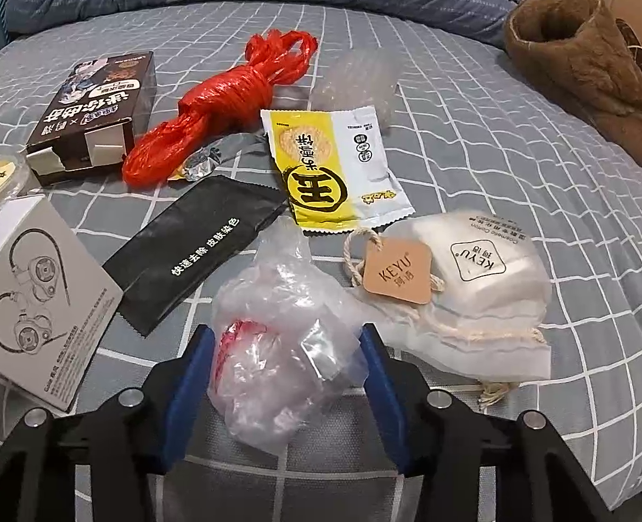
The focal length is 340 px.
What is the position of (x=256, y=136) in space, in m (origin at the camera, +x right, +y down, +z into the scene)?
(-0.048, -0.094, 0.241)

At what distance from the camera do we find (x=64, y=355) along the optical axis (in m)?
0.112

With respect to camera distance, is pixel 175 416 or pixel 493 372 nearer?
pixel 175 416

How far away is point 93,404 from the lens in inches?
4.61

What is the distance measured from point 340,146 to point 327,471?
0.205 m

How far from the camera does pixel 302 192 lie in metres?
0.207

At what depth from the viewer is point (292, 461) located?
0.387ft

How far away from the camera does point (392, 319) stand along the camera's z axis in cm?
15.5

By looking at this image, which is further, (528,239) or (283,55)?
(283,55)

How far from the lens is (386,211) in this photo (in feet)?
0.678

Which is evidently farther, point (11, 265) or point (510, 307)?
point (510, 307)

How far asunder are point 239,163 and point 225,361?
0.538 feet

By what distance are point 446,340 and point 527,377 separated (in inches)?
1.67

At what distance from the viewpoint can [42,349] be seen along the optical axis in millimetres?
99

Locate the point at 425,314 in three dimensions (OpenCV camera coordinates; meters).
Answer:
(0.050, 0.025, 0.153)

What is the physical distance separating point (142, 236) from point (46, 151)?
10.8cm

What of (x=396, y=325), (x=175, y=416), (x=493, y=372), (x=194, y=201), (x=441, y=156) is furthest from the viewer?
(x=441, y=156)

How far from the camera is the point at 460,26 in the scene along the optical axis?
0.641 metres

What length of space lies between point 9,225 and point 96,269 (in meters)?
0.049

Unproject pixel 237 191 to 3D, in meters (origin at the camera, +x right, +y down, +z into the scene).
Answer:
(-0.053, -0.044, 0.208)

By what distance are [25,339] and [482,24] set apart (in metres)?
0.971

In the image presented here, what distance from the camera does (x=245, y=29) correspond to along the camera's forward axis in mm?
481

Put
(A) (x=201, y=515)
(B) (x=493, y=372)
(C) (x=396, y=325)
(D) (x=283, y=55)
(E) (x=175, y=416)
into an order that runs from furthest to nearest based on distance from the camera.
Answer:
(D) (x=283, y=55) > (C) (x=396, y=325) > (B) (x=493, y=372) > (A) (x=201, y=515) > (E) (x=175, y=416)
